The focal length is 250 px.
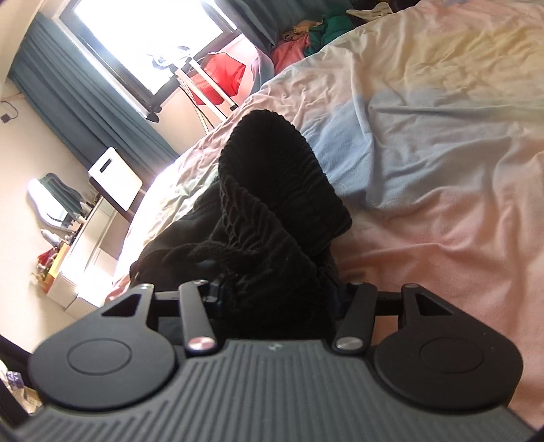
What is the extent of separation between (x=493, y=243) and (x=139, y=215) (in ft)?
2.85

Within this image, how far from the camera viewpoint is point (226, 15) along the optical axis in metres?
1.18

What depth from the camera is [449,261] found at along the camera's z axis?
0.535ft

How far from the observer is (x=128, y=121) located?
164.5 cm

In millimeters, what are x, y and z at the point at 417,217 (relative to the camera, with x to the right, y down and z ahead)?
(129, 5, 208)

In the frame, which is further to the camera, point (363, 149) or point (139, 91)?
point (139, 91)

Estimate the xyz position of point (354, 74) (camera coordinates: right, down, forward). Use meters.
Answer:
(0.157, -0.277, 0.443)

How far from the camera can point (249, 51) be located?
144.7 centimetres

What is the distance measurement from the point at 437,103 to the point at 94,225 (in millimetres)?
1745

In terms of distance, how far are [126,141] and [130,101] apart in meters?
0.33

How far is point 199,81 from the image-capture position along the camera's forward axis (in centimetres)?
134.1

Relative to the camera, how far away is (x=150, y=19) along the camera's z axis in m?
1.36

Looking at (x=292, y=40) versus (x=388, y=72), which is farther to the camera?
(x=292, y=40)

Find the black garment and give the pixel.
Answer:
[272,211]

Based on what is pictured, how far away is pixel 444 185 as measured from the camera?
0.662 feet

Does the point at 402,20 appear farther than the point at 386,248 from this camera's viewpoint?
Yes

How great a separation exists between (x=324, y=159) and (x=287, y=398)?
339 millimetres

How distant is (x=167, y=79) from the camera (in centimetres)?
170.5
